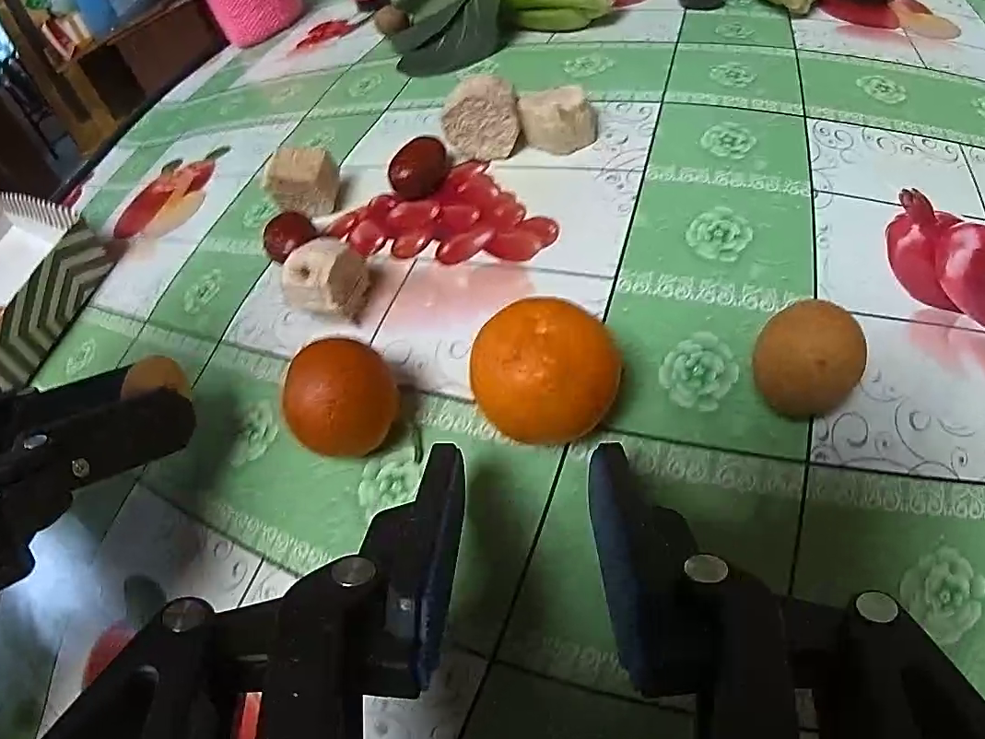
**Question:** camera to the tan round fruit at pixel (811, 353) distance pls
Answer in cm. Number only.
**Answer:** 11.0

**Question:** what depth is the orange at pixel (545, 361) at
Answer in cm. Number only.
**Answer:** 11.8

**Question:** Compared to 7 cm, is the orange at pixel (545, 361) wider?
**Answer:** No

